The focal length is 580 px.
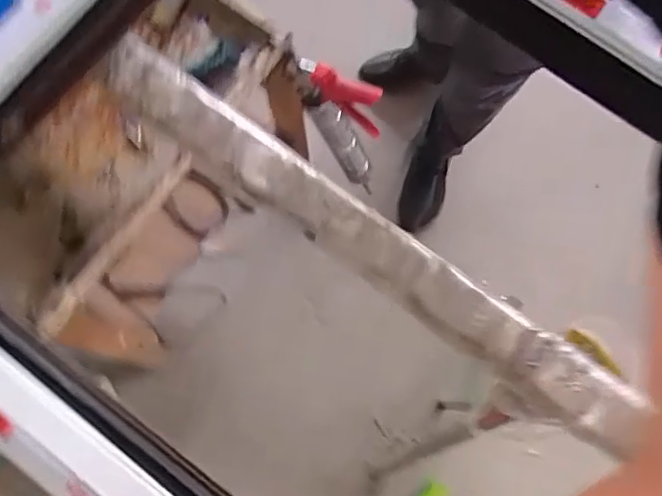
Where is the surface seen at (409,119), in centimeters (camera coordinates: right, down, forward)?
(21.1, -33.9, 153.7)

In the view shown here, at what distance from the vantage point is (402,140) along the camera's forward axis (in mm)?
1546

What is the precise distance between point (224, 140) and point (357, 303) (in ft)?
2.399

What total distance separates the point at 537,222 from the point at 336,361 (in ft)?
1.669

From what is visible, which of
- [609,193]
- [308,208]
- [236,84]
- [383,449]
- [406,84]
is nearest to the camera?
[308,208]

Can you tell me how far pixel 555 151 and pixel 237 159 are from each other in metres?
0.803

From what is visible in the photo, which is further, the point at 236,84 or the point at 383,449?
the point at 383,449

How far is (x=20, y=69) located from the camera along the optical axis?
0.560 m

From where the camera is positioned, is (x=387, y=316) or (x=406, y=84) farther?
(x=406, y=84)

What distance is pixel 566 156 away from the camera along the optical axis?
1.144 metres

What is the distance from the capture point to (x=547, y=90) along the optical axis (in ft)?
3.880

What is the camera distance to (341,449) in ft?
3.877

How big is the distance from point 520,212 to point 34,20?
94.6 centimetres

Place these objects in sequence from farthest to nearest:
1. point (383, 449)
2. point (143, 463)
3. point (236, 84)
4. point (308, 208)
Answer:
point (383, 449) → point (236, 84) → point (308, 208) → point (143, 463)

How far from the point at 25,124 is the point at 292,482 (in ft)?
2.718

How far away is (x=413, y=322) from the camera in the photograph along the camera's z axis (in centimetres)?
127.5

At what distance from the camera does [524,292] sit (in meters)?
1.153

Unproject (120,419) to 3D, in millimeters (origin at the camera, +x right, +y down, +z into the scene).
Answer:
(-186, 152, 507)

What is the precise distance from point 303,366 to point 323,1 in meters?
0.819

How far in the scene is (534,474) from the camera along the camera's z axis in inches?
44.94

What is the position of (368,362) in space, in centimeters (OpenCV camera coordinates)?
(8.3, 25.2, 124.7)

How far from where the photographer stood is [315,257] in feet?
4.126

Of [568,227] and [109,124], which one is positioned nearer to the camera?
[109,124]
